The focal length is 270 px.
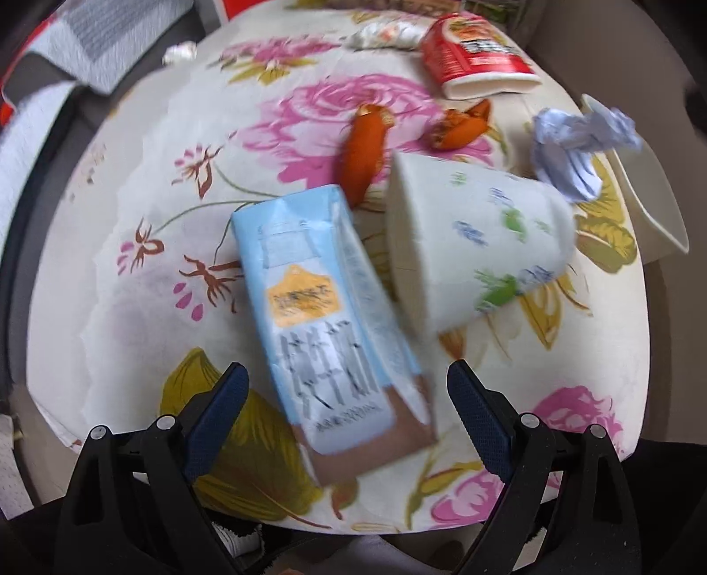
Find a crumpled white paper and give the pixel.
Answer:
[574,141]

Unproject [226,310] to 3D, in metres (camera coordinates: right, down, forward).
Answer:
(-0.063, 0.010, 0.131)

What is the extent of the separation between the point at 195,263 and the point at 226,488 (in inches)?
5.06

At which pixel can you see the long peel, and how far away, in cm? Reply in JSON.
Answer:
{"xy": [364, 147], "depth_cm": 13.7}

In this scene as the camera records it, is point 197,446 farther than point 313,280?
No

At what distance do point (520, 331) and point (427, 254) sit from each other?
85 millimetres

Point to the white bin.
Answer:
(658, 207)

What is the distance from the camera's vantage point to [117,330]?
128mm

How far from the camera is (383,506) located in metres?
0.107

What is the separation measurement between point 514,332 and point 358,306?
90 mm

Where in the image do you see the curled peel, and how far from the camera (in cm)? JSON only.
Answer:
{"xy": [459, 126], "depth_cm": 13.9}

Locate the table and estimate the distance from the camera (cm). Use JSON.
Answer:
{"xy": [132, 283], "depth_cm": 13.5}

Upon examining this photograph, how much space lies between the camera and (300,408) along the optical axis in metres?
0.091

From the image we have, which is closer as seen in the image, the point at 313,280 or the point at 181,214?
the point at 313,280

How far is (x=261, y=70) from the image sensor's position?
0.184m

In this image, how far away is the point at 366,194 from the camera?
14.6cm

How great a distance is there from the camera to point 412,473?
0.111 metres

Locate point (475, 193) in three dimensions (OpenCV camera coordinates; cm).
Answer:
(4.8, -3.8, 9.0)

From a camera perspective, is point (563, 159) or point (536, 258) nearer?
point (536, 258)

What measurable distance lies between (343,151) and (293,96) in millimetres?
80

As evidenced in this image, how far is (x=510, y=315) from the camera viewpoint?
0.422 ft

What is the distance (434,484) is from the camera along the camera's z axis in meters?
0.109

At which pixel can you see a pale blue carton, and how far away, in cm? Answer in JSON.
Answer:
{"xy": [329, 319], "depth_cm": 10.3}
